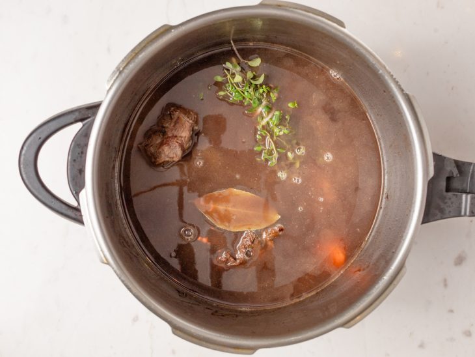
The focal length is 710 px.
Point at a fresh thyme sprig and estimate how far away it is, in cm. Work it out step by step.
Location: (258, 105)
Endpoints: (231, 43), (292, 161)
Size in pixels = √((292 - 231)² + (161 - 43)²) = 133 px
Physical size ≈ 10.6 cm
Depth = focal length × physical size / size in pixels = 710 × 10.6 / 133 = 56.6 cm
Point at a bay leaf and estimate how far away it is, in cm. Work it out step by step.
Location: (237, 210)
Endpoints: (194, 203), (280, 217)
Size in pixels = √((280 - 194)² + (217 - 203)²) = 87 px
Physical size ≈ 6.9 cm
Depth = focal length × physical size / size in pixels = 710 × 6.9 / 87 = 56.3 cm
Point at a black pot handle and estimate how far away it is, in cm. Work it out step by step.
Location: (73, 159)
Endpoints: (48, 207), (69, 109)
Size in pixels = √((69 - 48)² + (207 - 109)²) = 100 px
Physical size ≈ 7.4 cm
Depth = focal length × physical size / size in pixels = 710 × 7.4 / 100 = 52.5 cm
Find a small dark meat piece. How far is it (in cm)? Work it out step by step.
Location: (248, 245)
Endpoints: (220, 263), (282, 225)
Size in pixels = √((282 - 220)² + (263 - 225)²) = 73 px
Physical size ≈ 5.8 cm
Depth = focal length × physical size / size in pixels = 710 × 5.8 / 73 = 56.4 cm
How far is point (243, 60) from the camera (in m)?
0.573
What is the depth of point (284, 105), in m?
0.575
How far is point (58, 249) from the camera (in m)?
0.623
